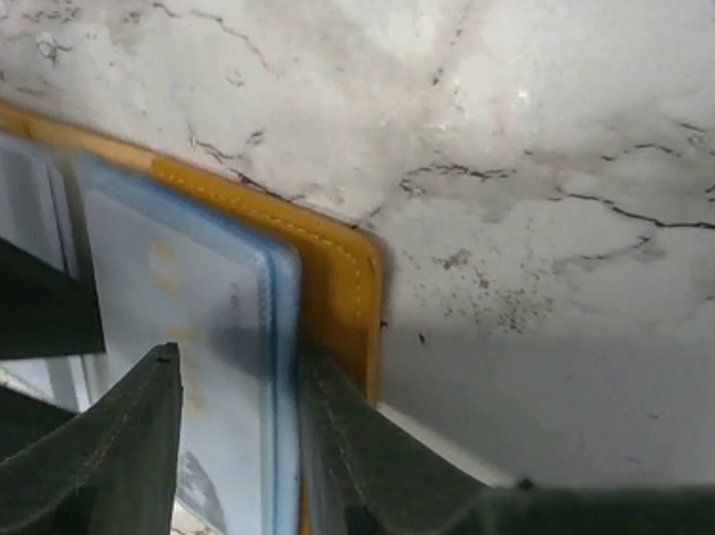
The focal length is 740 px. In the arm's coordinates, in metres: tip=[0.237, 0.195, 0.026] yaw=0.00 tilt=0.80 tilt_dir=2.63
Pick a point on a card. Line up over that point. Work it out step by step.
Card: at (176, 320)
Where the gripper would land: (251, 354)
Gap right in the picture ≈ -0.024 m
Gap up in the picture ≈ -0.002 m
Picture right, in the arm's axes = (cos(yaw), sin(yaw)) = (cos(0.00), sin(0.00)) = (1.000, 0.000)
Picture up, in the arm's axes = (-sin(yaw), cos(yaw)) = (0.000, 1.000)
Move = gap right × picture right + gap up × picture up = -0.024 × (1.000, 0.000) + (-0.002) × (0.000, 1.000) = (-0.024, -0.002) m
New position = tip + move = (0.237, 0.195) + (-0.024, -0.002) = (0.213, 0.193) m
Length of the move = √((-0.024)² + (-0.002)²) = 0.024 m
Lined up to begin with (within 0.02 m)? 0.024 ≥ 0.02, so no
